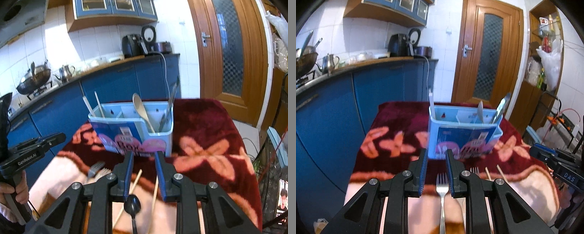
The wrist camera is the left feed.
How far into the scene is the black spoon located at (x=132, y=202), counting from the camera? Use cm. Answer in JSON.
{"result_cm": 15.9}
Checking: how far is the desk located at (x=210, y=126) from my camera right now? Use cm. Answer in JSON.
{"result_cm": 31.2}
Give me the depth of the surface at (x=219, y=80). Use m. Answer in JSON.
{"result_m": 1.120}
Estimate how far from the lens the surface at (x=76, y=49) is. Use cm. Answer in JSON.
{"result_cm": 92.4}
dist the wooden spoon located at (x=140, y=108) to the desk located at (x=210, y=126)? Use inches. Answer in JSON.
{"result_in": 8.7}
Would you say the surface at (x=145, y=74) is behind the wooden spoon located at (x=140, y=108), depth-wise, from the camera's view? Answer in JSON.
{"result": true}
